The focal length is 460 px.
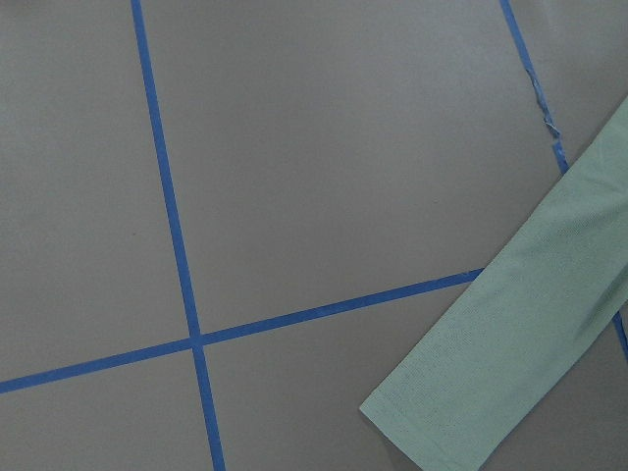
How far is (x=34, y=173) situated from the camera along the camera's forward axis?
0.449m

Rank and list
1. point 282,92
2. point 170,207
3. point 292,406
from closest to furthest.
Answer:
point 292,406 → point 170,207 → point 282,92

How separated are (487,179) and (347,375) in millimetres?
243

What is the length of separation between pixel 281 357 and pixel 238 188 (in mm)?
169

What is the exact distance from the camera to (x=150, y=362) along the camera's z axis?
0.419 metres

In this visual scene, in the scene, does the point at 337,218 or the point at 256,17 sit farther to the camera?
the point at 256,17

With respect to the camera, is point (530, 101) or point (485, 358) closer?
point (485, 358)

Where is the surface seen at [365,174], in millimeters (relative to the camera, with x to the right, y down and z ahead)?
(52, -65, 464)

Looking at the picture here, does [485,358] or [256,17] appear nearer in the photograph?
[485,358]

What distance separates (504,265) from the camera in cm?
45.1

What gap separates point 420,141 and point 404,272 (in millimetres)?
138

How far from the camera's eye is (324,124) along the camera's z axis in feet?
1.552

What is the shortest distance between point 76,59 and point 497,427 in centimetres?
55.4

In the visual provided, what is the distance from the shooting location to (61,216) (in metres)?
0.442

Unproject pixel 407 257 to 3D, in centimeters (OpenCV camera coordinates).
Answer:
(9.2, 1.9, 44.9)

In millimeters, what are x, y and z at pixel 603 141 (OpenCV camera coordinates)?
(308, -103, 484)

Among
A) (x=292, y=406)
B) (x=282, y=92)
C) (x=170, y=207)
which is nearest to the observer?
(x=292, y=406)

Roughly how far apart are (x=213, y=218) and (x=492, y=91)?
12.74 inches

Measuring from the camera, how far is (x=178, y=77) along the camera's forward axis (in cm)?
47.6

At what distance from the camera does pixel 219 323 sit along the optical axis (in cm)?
42.9

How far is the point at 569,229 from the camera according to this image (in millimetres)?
462

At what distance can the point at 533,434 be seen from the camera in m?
0.422

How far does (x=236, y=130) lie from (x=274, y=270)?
149 millimetres
